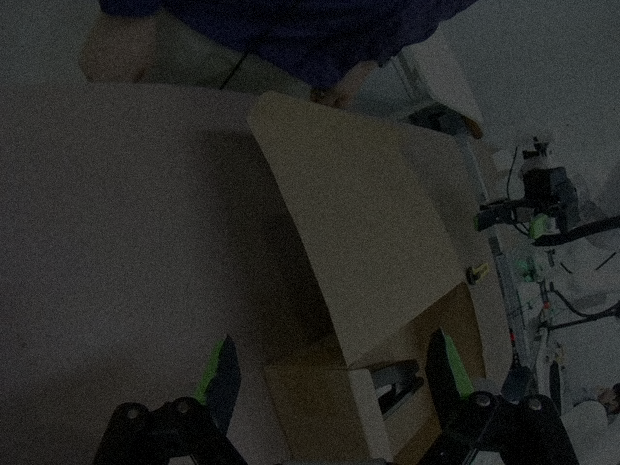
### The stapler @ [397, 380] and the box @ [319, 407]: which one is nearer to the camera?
The box, by the look of it.

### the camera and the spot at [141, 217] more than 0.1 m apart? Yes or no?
Yes.

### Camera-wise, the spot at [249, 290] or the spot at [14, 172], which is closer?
The spot at [14, 172], I think.

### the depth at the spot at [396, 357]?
0.39 m, roughly.

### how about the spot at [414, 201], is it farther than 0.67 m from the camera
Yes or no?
No.

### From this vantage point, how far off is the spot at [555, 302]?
Roughly 1.80 m.

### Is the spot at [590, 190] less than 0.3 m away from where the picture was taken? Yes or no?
No.

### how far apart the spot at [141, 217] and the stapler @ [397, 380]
roughly 0.28 m

